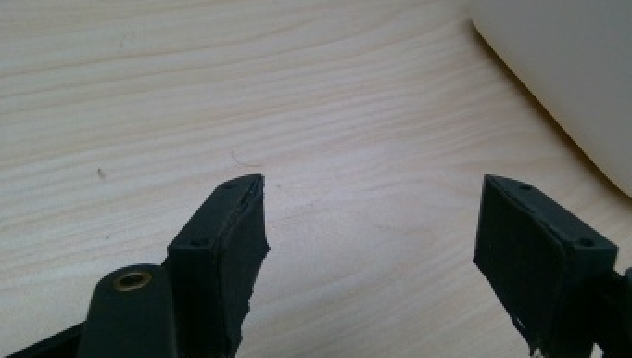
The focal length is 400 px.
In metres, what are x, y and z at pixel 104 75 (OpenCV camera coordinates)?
(-0.098, -0.048, 0.193)

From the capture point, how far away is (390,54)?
21.7 centimetres

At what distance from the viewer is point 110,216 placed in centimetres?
15.3

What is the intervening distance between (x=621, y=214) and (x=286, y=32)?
0.186m

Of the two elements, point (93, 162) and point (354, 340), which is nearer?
point (354, 340)

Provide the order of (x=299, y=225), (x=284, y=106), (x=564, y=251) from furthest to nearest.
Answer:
1. (x=284, y=106)
2. (x=299, y=225)
3. (x=564, y=251)

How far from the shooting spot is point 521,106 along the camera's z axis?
0.663ft

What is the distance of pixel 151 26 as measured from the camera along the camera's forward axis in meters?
0.215

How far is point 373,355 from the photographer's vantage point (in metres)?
0.131

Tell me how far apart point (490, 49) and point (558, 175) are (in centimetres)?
8.8

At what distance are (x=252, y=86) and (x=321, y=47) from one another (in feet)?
0.153

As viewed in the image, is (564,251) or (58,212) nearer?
(564,251)

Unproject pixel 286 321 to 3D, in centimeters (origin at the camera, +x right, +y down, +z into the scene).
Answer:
(-1.0, 4.8, 13.5)

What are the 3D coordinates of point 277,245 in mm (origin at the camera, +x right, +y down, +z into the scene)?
(-14, 25, 151)

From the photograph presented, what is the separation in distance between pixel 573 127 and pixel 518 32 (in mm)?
54

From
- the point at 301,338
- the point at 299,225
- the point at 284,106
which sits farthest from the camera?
the point at 284,106

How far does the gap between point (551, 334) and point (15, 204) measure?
174 millimetres

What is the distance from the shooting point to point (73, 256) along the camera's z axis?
0.470 feet

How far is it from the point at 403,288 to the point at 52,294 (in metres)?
0.118

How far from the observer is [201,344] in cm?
6.8

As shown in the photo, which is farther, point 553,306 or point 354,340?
point 354,340

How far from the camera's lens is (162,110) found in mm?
184

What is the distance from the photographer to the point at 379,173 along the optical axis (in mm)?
172
